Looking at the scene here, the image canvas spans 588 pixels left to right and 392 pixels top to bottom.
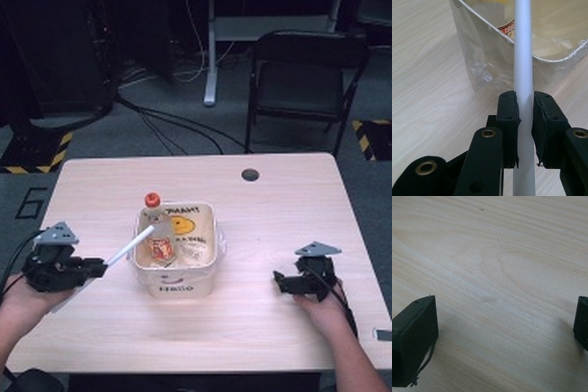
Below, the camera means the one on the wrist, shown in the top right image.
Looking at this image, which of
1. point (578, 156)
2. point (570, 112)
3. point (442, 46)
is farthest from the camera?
point (442, 46)

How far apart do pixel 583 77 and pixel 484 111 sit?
7.33 inches

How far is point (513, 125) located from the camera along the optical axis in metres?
0.078

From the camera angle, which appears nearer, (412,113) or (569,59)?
(569,59)

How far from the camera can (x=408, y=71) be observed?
0.316 m

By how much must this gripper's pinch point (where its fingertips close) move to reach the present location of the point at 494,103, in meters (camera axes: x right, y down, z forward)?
(-0.014, 0.002, 0.175)

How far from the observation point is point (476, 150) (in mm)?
64

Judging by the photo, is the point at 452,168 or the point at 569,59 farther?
the point at 569,59

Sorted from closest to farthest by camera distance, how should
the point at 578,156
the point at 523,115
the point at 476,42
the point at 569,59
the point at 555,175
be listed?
the point at 578,156 → the point at 523,115 → the point at 569,59 → the point at 476,42 → the point at 555,175

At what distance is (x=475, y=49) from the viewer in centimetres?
19.5

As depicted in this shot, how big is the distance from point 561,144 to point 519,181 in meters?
0.034

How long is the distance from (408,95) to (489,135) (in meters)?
0.258

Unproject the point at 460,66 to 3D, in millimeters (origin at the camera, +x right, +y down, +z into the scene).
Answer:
(-50, -55, 318)

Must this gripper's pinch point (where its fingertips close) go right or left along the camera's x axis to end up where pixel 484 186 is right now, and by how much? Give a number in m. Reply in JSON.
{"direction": "left", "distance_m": 0.024}

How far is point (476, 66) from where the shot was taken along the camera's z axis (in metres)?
0.206

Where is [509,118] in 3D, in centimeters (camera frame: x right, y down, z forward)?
(0.9, 0.9, 8.0)

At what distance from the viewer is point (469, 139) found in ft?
0.869

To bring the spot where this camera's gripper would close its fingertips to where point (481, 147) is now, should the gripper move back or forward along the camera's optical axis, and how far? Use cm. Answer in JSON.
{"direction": "back", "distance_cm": 4.6}

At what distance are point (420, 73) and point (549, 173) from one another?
0.852 ft

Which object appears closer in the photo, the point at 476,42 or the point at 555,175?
the point at 476,42

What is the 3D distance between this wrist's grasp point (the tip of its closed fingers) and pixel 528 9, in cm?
7.2

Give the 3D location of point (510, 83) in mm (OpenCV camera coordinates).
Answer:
(25, -17, 206)

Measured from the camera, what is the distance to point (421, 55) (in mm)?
329

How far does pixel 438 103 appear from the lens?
0.950ft

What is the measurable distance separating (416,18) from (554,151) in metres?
0.384

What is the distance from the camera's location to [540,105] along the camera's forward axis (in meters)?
0.089

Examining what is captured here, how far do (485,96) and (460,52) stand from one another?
3.95 inches
